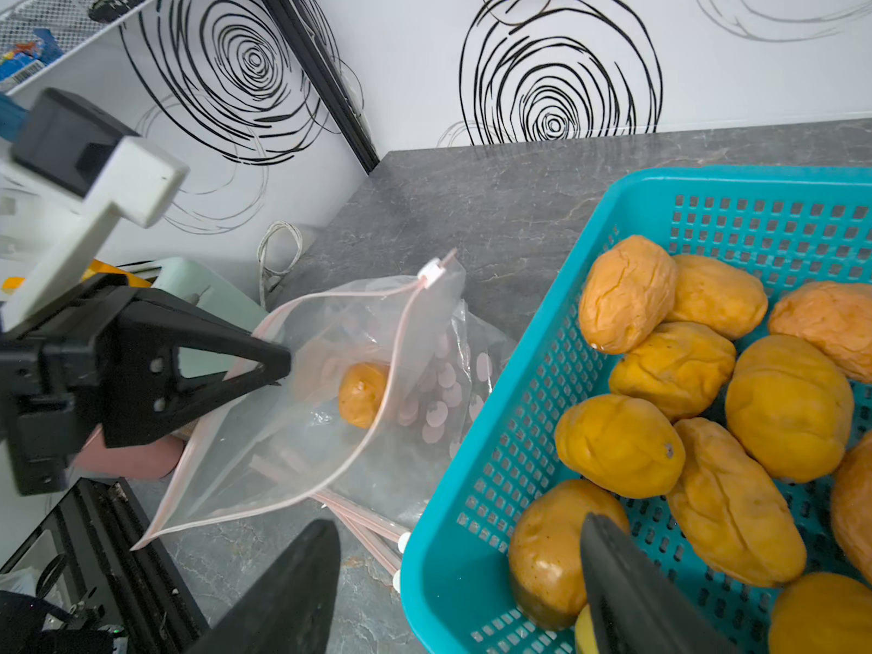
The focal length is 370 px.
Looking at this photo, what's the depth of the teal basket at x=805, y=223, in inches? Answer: 10.0in
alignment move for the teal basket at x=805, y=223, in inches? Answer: right by 9.4in; up by 1.3in
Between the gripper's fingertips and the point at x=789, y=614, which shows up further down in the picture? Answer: the point at x=789, y=614
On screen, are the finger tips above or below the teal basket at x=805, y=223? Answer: below
